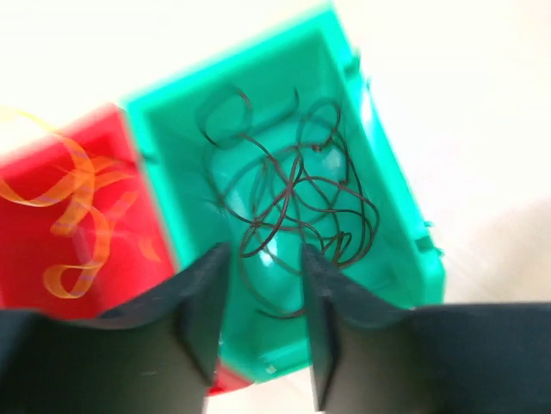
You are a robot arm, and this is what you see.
Prompt: How much deeper does the spot at column 287, row 235 sit in the image than the spot at column 122, row 386?
Response: 19cm.

Prompt: What's the range from the camera to the spot at column 92, row 121?
Response: 18cm.

Prompt: Work out how far the spot at column 394, row 324 is from the camera's viewpoint.
Response: 4cm.

Prompt: Which lies at the greater depth: the spot at column 443, row 128 or the spot at column 340, row 321?
Response: The spot at column 443, row 128.

Prompt: please estimate depth for the spot at column 114, row 19
Response: 27cm.

Prompt: What is the Euclidean distance between the spot at column 92, row 121 and the spot at column 443, row 128?
Response: 22cm.

